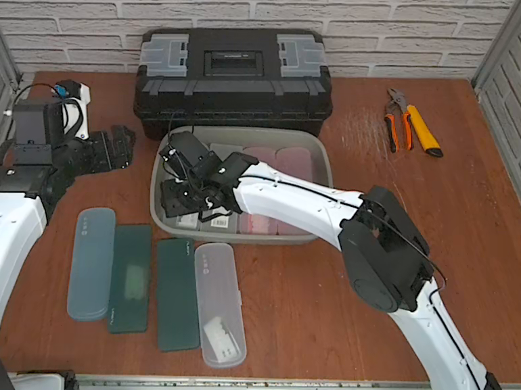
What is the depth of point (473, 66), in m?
1.24
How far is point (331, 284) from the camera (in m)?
0.91
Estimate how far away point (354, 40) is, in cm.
118.7
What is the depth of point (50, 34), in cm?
117.9
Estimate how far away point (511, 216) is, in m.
1.00
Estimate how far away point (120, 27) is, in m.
1.16
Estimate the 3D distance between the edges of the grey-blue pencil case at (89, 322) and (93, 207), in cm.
21.9
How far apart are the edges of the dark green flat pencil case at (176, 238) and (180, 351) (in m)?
0.20
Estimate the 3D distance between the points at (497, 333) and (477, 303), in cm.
5.6
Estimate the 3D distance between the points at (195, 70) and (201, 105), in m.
0.07
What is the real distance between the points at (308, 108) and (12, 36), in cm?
72.4
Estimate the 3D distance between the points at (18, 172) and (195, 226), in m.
0.43
